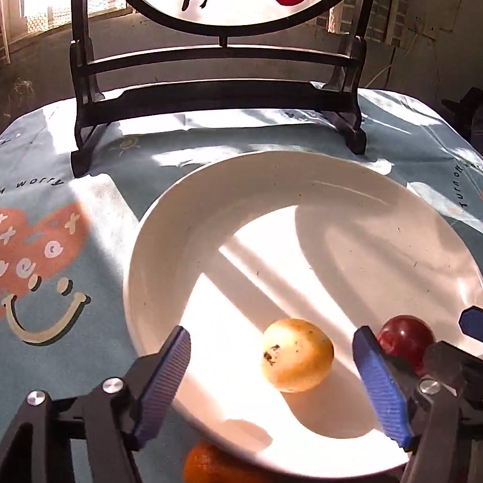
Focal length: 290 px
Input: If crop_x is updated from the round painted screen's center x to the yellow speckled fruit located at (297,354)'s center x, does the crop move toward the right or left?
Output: right
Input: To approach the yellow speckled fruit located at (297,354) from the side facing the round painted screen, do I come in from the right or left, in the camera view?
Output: left
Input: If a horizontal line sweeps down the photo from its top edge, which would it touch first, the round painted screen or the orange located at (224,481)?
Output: the round painted screen
